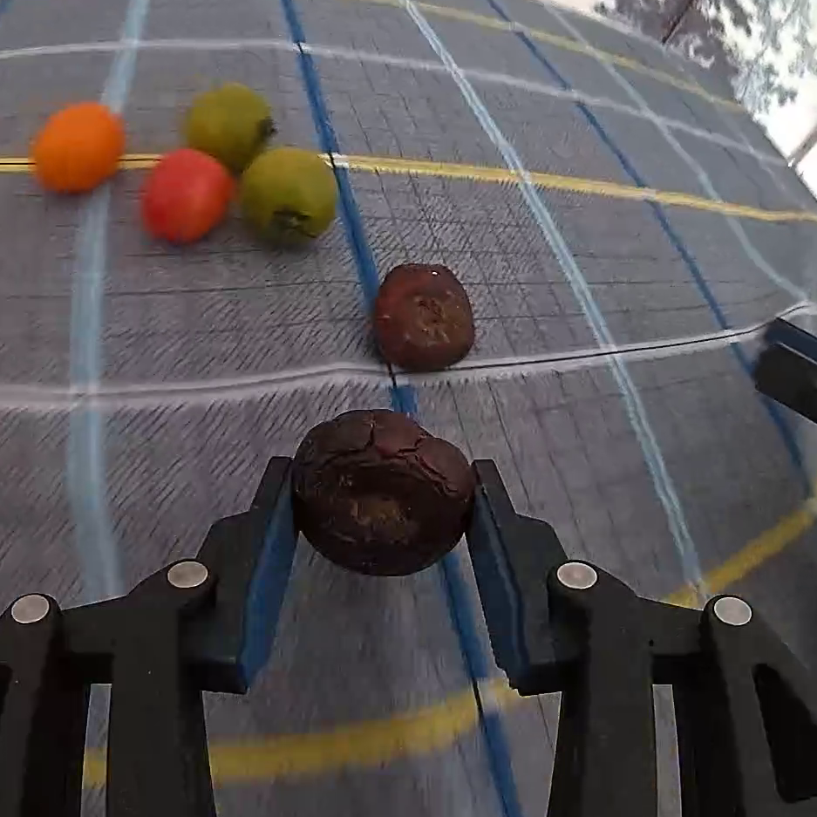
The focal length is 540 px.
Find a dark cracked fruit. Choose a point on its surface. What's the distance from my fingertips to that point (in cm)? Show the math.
Where the fingertips would meet: pixel (377, 473), depth: about 13.1 cm
Dark cracked fruit: pixel (381, 501), depth: about 10.1 cm
Forward = object depth - fingertip depth = 10.1 - 13.1 = -3.0 cm
Right of the fingertips: about 0.1 cm
Down from the fingertips: about -0.2 cm
Total distance = sqrt(forward^2 + right^2 + down^2) = sqrt((-3.0)^2 + 0.1^2 + (-0.2)^2) = 3.0 cm
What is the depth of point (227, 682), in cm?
6.1
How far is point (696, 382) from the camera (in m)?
0.23
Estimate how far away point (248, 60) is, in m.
0.27
